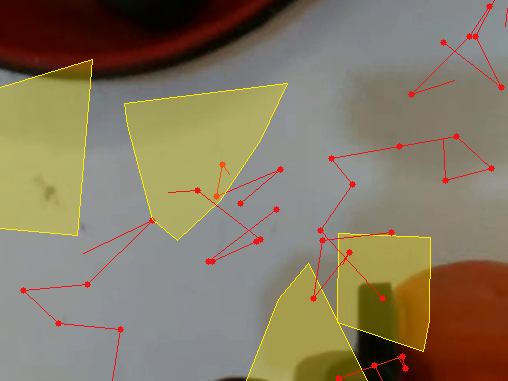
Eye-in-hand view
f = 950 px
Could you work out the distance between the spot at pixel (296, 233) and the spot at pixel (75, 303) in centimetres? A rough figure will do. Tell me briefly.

I get 9 cm.

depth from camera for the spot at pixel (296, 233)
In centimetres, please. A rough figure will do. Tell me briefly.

Somewhere near 32 cm.

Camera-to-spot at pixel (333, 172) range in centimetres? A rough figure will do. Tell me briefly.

That's 31 cm.

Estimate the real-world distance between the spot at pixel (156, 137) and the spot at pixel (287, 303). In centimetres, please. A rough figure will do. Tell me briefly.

7 cm

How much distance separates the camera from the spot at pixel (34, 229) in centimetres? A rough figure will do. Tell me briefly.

35 cm.

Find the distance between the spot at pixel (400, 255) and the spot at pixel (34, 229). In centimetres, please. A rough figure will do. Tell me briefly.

14 cm

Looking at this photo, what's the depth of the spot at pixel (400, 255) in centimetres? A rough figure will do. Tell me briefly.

I'd say 31 cm.

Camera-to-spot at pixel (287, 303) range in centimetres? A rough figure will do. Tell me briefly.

The depth is 32 cm.

